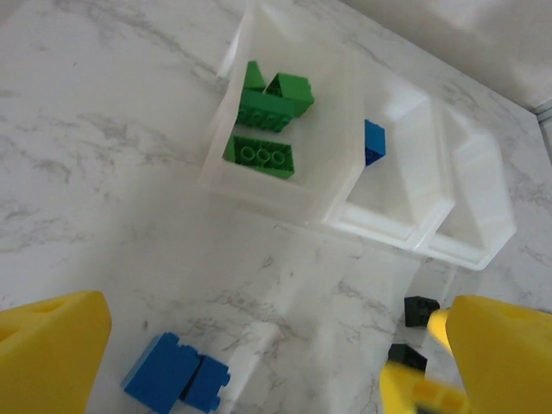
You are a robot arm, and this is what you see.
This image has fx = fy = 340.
So is point x=180, y=333 further from the camera than 10 centimetres, would you say? (Y/N)
Y.
In this picture, how far from the camera is point x=17, y=392 in centimeters? No need to be exact. Digits only.
6
Work out how far point x=153, y=387 is from the camera's viewpoint. Use centimeters. No need to be exact. Digits only.
21
Report the depth value at point x=360, y=19. Use centimeters. No need to be exact. Digits only.
53
